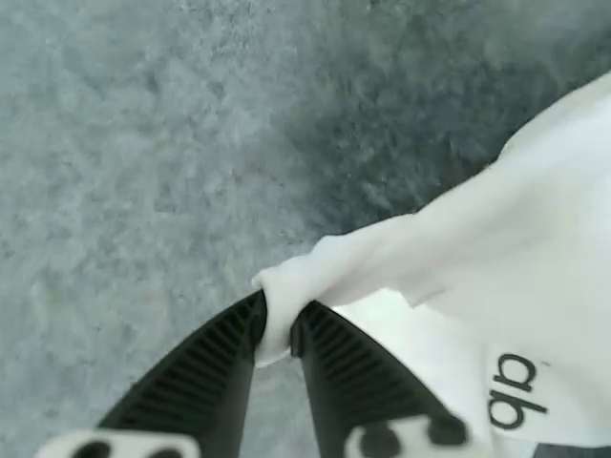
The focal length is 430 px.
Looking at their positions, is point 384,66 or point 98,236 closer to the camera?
point 384,66

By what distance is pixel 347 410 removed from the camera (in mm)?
85

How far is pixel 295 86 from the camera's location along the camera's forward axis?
17.6 cm

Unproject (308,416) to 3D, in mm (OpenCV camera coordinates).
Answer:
(2, 82, 189)

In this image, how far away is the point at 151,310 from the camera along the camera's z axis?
193mm

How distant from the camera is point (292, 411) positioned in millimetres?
190

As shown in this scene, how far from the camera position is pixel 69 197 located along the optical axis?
192mm

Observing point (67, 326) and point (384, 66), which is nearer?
point (384, 66)

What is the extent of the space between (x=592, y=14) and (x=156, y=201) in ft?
0.612

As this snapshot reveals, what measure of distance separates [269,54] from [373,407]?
0.143 meters

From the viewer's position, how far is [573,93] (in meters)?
0.162

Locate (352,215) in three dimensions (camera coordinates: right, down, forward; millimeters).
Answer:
(20, -6, 178)

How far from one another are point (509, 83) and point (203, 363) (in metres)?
0.149

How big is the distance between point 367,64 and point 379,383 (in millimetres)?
127

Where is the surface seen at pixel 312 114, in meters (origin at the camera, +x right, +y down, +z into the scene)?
(0.004, -0.047, 0.176)

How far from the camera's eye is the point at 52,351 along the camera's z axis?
0.202 meters

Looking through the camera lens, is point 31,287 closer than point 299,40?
No

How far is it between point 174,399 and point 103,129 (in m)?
0.141

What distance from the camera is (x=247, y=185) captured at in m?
0.182

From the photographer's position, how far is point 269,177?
18.1 centimetres

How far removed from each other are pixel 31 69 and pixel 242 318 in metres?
0.158
